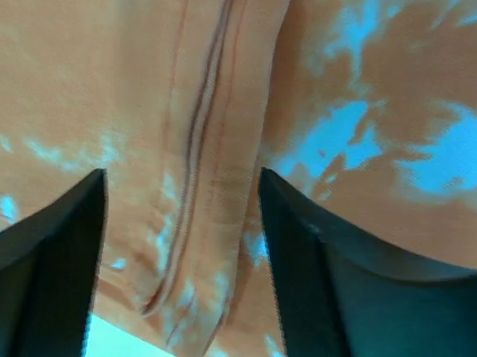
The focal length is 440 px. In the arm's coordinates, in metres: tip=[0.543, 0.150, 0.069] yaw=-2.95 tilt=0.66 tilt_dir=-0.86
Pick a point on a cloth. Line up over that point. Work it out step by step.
Cloth: pixel (28, 44)
Where the gripper would land: (196, 163)
Gap right in the image ≈ -0.077 m
Gap up in the image ≈ 0.039 m
Image right, in the arm's axes = (cos(yaw), sin(yaw)) = (cos(-2.95), sin(-2.95)) = (-0.982, -0.190)
Image up, in the arm's axes = (-sin(yaw), cos(yaw)) = (0.190, -0.982)
Move = gap right · image right + gap up · image up = -0.077 · (-0.982, -0.190) + 0.039 · (0.190, -0.982) = (0.083, -0.024) m
New position = tip + move = (0.543, 0.150) + (0.083, -0.024) = (0.626, 0.126) m
Length of the move = √(0.083² + (-0.024)²) = 0.086 m
Lined up before the move (within 0.02 m)? 0.086 ≥ 0.02, so no
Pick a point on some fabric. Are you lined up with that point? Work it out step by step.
Fabric: pixel (407, 111)
Where the gripper would land: (196, 163)
Gap right in the image ≈ 0.069 m
Gap up in the image ≈ 0.022 m
Image right, in the arm's axes = (cos(yaw), sin(yaw)) = (cos(-2.95), sin(-2.95)) = (-0.982, -0.190)
Image up, in the arm's axes = (-sin(yaw), cos(yaw)) = (0.190, -0.982)
Move = gap right · image right + gap up · image up = 0.069 · (-0.982, -0.190) + 0.022 · (0.190, -0.982) = (-0.064, -0.035) m
New position = tip + move = (0.543, 0.150) + (-0.064, -0.035) = (0.479, 0.115) m
Length of the move = √((-0.064)² + (-0.035)²) = 0.073 m
Lined up (within 0.02 m)? 0.073 ≥ 0.02, so no
